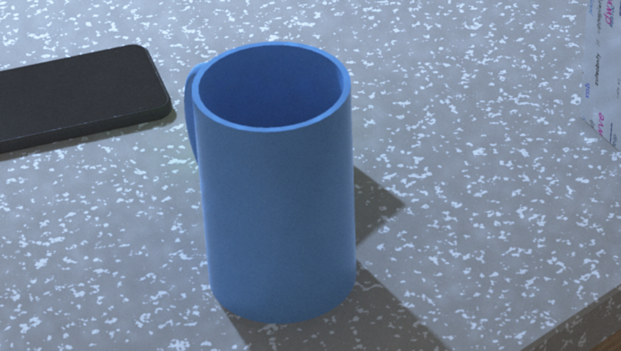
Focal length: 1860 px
The spot at pixel (433, 42) or the mug located at (275, 178): which one is farther away from the camera?
Answer: The spot at pixel (433, 42).
distance from camera to the spot at pixel (143, 50) (m)?
Answer: About 1.05 metres.
distance camera the spot at pixel (190, 173)
Answer in m.
Answer: About 0.97 metres.
Say the depth of the spot at pixel (256, 302). Answer in m.
Answer: About 0.87 metres.
Which one is more distant from the lens: the spot at pixel (58, 59) or the spot at pixel (220, 281)?
Answer: The spot at pixel (58, 59).
what's the real distance the spot at pixel (220, 281) to the spot at pixel (58, 59)
Answer in m.
Answer: About 0.23 metres.
Where along the depth axis is the spot at pixel (291, 196), counting from the camera (m)?
Answer: About 0.83 metres.
